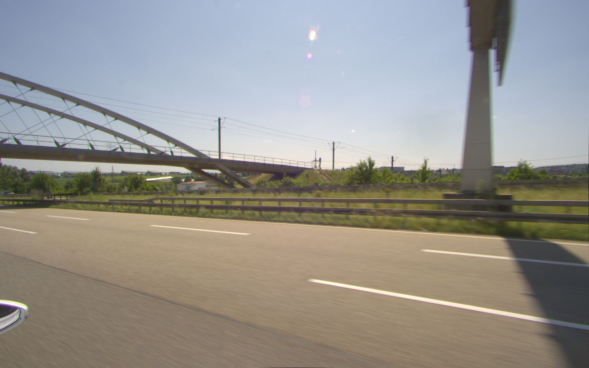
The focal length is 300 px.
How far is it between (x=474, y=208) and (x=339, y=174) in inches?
2197

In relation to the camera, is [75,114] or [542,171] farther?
[75,114]

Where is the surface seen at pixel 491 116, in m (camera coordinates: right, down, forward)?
(8.38, -2.98, 12.81)

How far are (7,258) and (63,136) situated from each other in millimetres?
33718

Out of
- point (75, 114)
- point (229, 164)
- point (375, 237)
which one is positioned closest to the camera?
point (375, 237)

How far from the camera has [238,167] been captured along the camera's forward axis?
169 feet

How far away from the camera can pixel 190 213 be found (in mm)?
19625

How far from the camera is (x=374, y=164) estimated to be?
36.2 meters

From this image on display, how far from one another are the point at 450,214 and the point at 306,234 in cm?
574

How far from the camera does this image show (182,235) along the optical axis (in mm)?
10755

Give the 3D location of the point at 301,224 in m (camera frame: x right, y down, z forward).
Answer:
(0.30, 1.61, 14.60)

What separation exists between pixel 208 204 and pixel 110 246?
46.0 feet

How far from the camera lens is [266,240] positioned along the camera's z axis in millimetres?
9578

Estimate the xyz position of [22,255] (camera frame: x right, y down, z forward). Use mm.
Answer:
(-6528, 1525, 7222)

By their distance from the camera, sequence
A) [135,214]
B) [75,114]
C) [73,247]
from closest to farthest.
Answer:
[73,247] < [135,214] < [75,114]

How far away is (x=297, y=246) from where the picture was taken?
334 inches

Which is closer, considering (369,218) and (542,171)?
(369,218)

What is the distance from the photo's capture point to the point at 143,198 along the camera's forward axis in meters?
28.1

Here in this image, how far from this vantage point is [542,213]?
1206 centimetres

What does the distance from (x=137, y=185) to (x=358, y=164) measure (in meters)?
44.8

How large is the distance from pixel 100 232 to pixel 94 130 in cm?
4125

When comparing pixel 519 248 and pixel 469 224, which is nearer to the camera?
pixel 519 248

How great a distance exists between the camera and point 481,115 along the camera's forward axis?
1297cm
